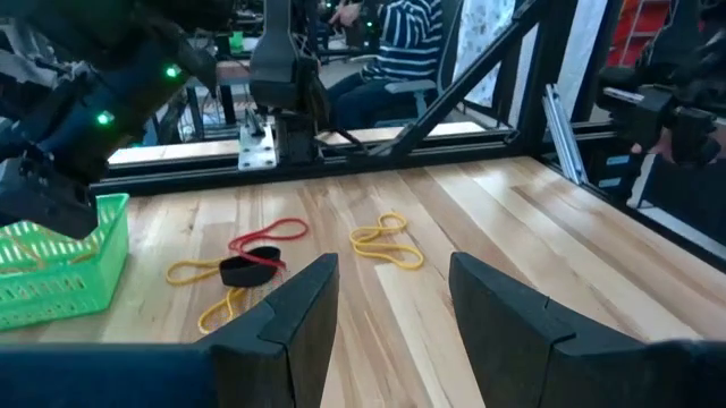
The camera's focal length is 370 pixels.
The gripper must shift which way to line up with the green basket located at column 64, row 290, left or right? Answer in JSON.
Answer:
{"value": "left"}
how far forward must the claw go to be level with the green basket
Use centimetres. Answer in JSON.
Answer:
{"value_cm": 13.7}
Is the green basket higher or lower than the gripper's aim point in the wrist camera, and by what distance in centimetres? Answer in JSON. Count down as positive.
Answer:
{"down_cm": 9.7}
